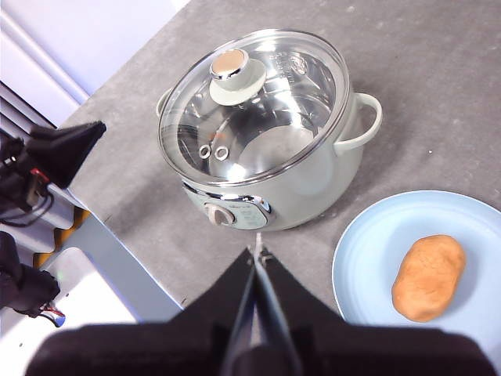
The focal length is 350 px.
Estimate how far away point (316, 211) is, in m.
0.428
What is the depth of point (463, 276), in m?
0.370
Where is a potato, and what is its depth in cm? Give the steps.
Position in the image: (432, 266)
Edges: (411, 320), (444, 235)
Apparent size = √((444 − 411)² + (320 − 235)²) = 91 px
Actual size ≈ 8.9 cm
Distance from the camera = focal length × actual size / apparent size = 350 × 8.9 / 91 = 34.2 cm
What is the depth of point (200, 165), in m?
0.459
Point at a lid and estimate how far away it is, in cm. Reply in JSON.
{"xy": [260, 102], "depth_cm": 51.5}
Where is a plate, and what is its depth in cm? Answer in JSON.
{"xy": [376, 240], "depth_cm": 41.6}
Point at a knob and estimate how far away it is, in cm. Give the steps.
Position in the image: (220, 215)
Edges: (205, 210), (233, 222)
Apparent size = √((233 − 205)² + (222 − 210)²) = 30 px
Actual size ≈ 3.6 cm
Distance from the camera = focal length × actual size / apparent size = 350 × 3.6 / 30 = 42.0 cm
